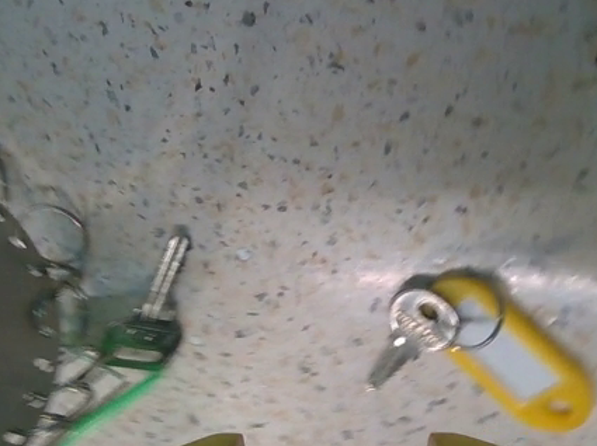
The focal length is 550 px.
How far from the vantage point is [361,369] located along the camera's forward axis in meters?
0.153

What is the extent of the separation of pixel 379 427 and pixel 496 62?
0.343 feet

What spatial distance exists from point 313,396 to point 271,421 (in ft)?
0.073

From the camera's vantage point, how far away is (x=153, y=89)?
15.3 centimetres

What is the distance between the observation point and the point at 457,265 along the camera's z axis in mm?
129

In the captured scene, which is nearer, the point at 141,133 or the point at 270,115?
the point at 270,115

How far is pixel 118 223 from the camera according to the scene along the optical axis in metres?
0.178

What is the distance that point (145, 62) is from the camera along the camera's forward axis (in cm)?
15.1

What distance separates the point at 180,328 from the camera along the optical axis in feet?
0.596

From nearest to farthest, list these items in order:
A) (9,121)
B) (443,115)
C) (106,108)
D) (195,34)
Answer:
(443,115), (195,34), (106,108), (9,121)

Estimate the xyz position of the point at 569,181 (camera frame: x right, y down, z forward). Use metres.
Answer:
(0.056, -0.009, 0.111)

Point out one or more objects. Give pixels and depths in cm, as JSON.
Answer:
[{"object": "yellow-tagged key", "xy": [509, 355], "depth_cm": 12.9}, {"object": "green key", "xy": [151, 316], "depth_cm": 18.6}, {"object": "table", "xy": [579, 84], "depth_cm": 10.5}]

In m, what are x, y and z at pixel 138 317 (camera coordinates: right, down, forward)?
(-0.055, 0.033, 0.189)

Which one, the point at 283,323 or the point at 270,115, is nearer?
the point at 270,115

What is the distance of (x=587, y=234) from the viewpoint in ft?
0.370

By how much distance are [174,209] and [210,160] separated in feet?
0.072

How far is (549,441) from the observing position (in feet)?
0.436
